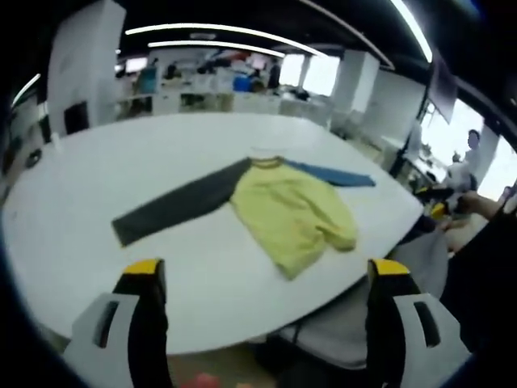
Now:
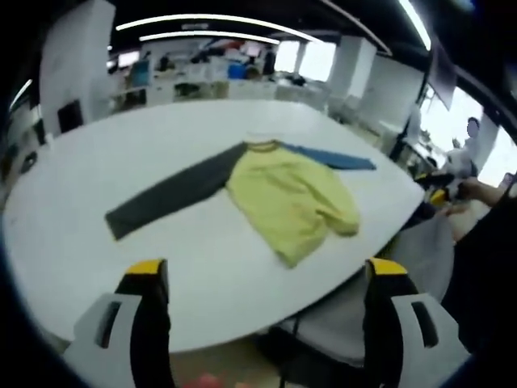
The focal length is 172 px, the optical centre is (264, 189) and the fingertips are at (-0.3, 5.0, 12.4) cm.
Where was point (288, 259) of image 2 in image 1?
[287, 271]
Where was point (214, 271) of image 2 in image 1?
[216, 280]
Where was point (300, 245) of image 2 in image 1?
[300, 258]
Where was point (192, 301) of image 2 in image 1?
[193, 308]
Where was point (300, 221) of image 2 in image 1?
[300, 236]
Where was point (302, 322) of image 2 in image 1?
[302, 330]
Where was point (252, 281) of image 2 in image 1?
[253, 291]
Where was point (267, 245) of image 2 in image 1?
[269, 258]
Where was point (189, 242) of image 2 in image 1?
[193, 253]
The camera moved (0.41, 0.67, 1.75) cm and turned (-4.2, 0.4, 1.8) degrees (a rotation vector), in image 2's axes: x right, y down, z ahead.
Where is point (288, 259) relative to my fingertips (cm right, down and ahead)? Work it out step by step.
Match in image 1: (287, 271)
Lens distortion: small
With the camera's turn undone = (287, 271) rotated by (4.2, -0.4, -1.8) degrees = (287, 255)
Parallax in y = 255 - 259 = -4 px, too small to triangulate
Depth by eye: about 28.8 cm
Right of the camera: about 4.2 cm
Down from the camera: about 12.5 cm
Offset = (right, down, depth) - fingertips = (4.2, 12.5, 28.8) - (-0.3, 5.0, 12.4) = (4.5, 7.5, 16.4) cm
Would the fingertips close on that exact spot? no
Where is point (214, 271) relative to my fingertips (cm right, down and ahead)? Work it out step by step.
Match in image 1: (216, 280)
Lens distortion: too large to triangulate
Depth by eye: about 24.9 cm
Right of the camera: about -8.2 cm
Down from the camera: about 13.4 cm
Offset = (right, down, depth) - fingertips = (-8.2, 13.4, 24.9) - (-0.3, 5.0, 12.4) = (-7.9, 8.4, 12.5) cm
Would the fingertips close on that exact spot? no
